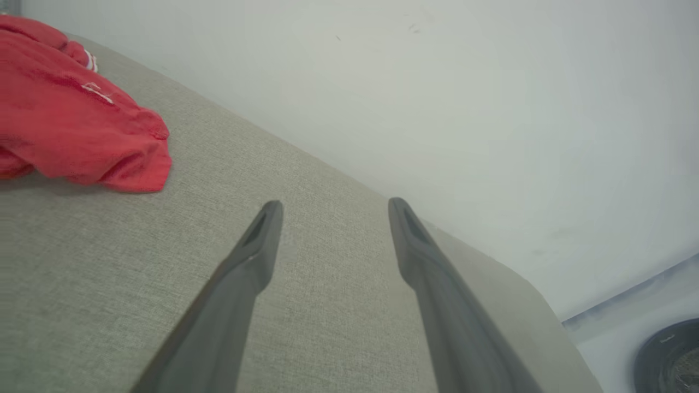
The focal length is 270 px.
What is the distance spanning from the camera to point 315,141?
609mm

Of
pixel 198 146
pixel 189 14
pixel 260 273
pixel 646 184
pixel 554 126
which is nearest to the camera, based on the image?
pixel 260 273

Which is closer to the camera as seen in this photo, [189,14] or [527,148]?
[189,14]

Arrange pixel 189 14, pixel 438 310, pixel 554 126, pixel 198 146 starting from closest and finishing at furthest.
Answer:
1. pixel 438 310
2. pixel 198 146
3. pixel 189 14
4. pixel 554 126

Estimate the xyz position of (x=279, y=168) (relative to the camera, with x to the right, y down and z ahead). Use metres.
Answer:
(-0.091, -0.027, 0.356)

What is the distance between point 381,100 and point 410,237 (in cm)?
51.9

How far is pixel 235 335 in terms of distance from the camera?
69mm

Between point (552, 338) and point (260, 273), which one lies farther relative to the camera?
point (552, 338)

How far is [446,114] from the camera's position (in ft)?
1.897

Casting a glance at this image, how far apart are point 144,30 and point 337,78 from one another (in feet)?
1.219

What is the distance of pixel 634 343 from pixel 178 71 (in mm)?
1622

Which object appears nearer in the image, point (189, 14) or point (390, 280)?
point (390, 280)

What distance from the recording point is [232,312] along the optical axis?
0.224 ft

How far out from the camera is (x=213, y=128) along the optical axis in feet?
1.134

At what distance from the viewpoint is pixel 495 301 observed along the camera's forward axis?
0.438m

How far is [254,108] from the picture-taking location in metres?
0.566

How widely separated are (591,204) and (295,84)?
0.861 meters

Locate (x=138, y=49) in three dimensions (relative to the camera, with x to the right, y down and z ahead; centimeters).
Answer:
(-40.5, -27.0, 50.0)

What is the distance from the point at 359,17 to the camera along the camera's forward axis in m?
0.476

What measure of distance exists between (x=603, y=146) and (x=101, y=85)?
92.8cm

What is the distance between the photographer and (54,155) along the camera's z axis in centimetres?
15.8

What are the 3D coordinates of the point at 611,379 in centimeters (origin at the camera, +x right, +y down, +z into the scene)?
(93.9, 68.2, 87.8)

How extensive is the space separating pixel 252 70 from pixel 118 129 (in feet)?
1.183
